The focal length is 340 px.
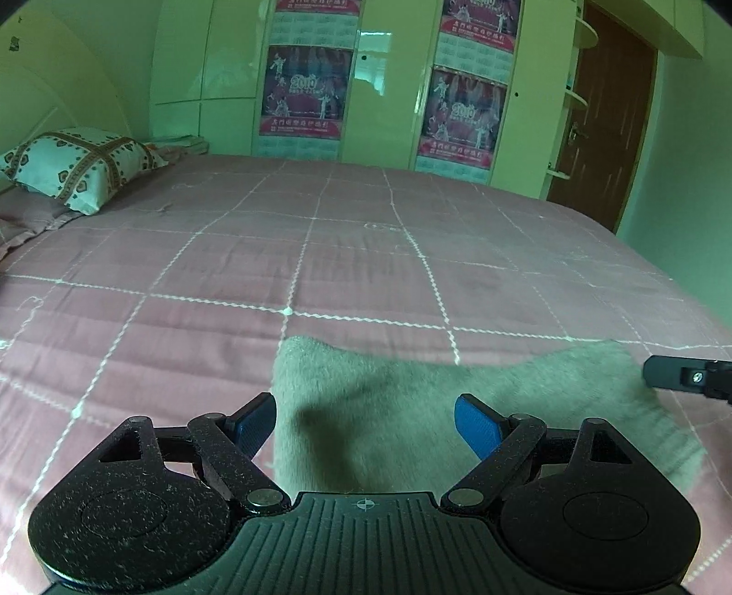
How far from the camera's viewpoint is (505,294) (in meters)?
0.413

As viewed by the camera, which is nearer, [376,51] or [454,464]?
[454,464]

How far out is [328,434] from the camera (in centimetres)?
18.2

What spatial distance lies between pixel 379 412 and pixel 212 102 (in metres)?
1.695

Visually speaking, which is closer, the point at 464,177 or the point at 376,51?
the point at 376,51

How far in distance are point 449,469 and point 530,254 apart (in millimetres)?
503

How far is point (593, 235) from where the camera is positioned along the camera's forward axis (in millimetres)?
809

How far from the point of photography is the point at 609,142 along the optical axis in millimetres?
1881

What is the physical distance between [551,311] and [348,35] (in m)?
1.504

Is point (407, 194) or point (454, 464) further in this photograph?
point (407, 194)

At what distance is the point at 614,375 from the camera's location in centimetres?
21.5

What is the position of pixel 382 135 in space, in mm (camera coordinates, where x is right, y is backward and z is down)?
(92, -1463, -856)

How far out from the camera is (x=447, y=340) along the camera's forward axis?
32.0cm

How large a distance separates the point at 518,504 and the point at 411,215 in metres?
0.619

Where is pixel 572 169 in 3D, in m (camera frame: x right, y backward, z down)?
(1.545, -2.031, -1.092)

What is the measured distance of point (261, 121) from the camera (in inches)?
54.28

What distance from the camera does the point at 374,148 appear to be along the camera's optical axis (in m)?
1.499

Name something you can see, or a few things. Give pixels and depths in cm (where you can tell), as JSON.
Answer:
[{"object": "patterned white pillow", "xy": [73, 165]}, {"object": "grey pants", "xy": [526, 389], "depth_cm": 21.6}, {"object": "brown door", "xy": [609, 115], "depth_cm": 175.0}, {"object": "pink bed sheet", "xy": [320, 256], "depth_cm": 42.2}]
